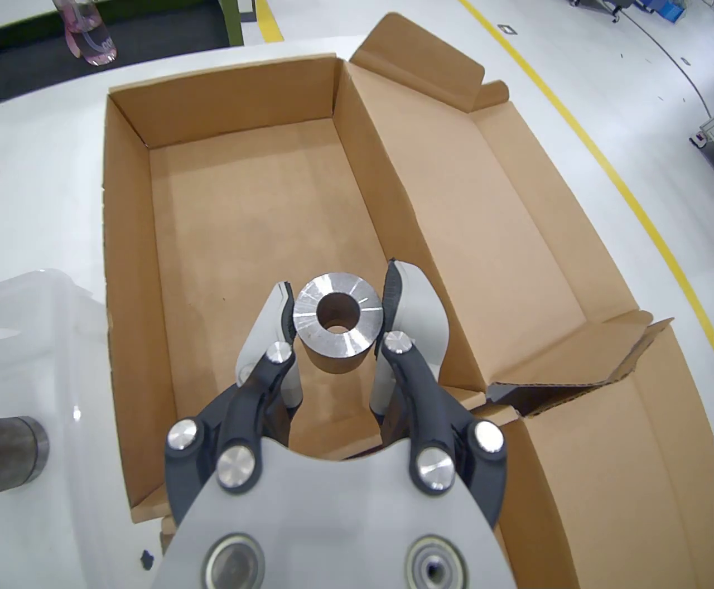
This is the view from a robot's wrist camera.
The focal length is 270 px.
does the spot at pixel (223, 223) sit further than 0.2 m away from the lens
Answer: Yes
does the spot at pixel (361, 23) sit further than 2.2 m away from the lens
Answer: No
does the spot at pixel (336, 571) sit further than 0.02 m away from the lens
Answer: Yes
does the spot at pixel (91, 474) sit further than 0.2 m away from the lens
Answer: No
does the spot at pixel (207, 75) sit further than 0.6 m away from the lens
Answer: No
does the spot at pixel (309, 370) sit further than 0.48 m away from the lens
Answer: No
